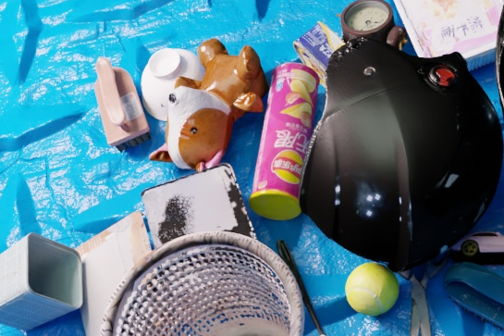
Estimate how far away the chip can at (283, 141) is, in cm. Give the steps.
Edge pixels: (296, 62), (272, 220)
Actual size across the view ~ 21.6 cm
Apparent size = sqrt((296 - 272)**2 + (220 - 62)**2) = 160 px
Focal length ~ 850 px
Depth = focal length * actual size / apparent size = 850 * 21.6 / 160 = 114.8 cm
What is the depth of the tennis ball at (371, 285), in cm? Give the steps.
Edge pixels: (344, 288), (399, 288)
Actual size across the view ~ 6.7 cm
Apparent size = 399 - 344 = 55 px
Depth = focal length * actual size / apparent size = 850 * 6.7 / 55 = 103.5 cm
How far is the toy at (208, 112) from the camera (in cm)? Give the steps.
Edge pixels: (217, 39), (178, 167)
Actual size across the view ~ 18.6 cm
Apparent size = sqrt((217 - 178)**2 + (167 - 39)**2) = 134 px
Depth = focal length * actual size / apparent size = 850 * 18.6 / 134 = 118.0 cm
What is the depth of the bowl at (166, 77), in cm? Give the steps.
Edge pixels: (197, 55), (147, 112)
Actual size across the view ~ 11.2 cm
Apparent size = sqrt((197 - 147)**2 + (112 - 55)**2) = 76 px
Depth = focal length * actual size / apparent size = 850 * 11.2 / 76 = 125.3 cm
